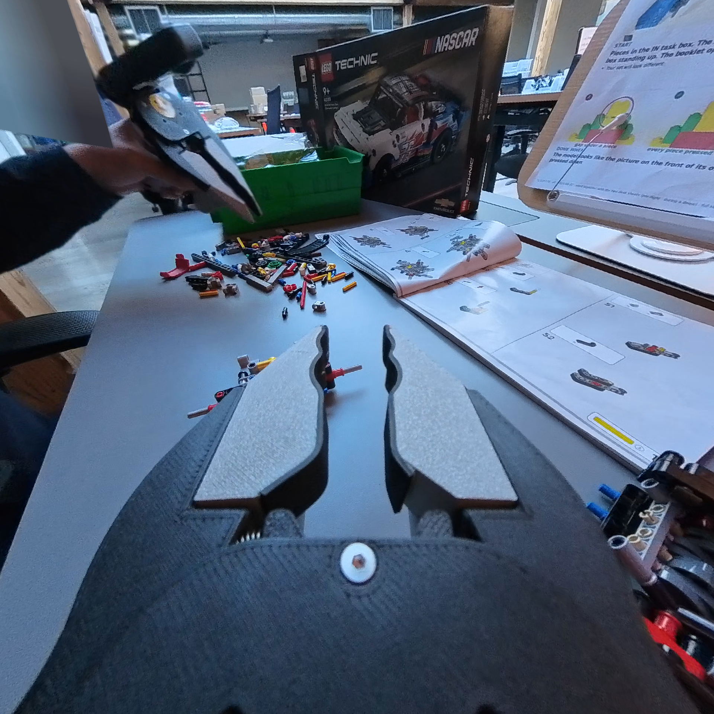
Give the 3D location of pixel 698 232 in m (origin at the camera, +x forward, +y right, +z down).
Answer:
(0.275, 0.313, -0.114)

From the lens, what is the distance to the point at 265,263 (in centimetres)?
44.0

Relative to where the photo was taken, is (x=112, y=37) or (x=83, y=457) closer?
(x=83, y=457)

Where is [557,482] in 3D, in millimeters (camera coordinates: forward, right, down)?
(67, 45, 28)

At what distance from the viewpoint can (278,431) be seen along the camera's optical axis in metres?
0.079

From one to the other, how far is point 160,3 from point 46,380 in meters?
7.007

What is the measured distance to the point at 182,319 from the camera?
1.143 feet

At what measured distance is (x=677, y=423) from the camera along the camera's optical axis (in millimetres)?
198

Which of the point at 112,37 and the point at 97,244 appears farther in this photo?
the point at 112,37

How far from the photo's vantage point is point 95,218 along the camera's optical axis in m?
0.382

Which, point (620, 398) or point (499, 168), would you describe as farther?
point (499, 168)

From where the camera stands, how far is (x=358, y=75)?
1.878 feet

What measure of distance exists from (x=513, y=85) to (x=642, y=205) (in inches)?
145.68

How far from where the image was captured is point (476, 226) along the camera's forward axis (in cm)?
43.1

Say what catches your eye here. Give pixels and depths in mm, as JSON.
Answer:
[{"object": "open booklet", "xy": [425, 247], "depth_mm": 437}, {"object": "green bin", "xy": [301, 181], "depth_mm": 544}]

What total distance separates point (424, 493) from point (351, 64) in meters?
0.775

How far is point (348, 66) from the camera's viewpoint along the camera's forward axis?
578 millimetres

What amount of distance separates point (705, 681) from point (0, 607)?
11.71 inches
